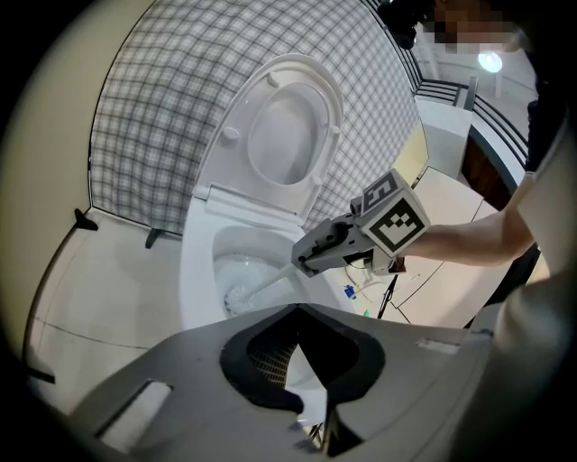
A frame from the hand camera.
Q1. So how far away from us is pixel (276, 112) in this picture?
A1. 33.2 cm

Q2. What is the distance between the camera and pixel (242, 259)?
A2. 41.7 cm

Q3. How far is pixel (370, 263) from where the picture was taken?
A3. 18.5 cm

Q4. Is pixel (361, 323) more in the foreground than pixel (352, 281)?
A4. yes

Q5. Pixel (176, 170) — depth?
A5. 46.5 cm

Q6. For the log: distance between pixel (361, 323) and pixel (276, 112)?
A6. 50.1 cm

Q7. Estimate depth: pixel (211, 155).
A7. 27.8 cm

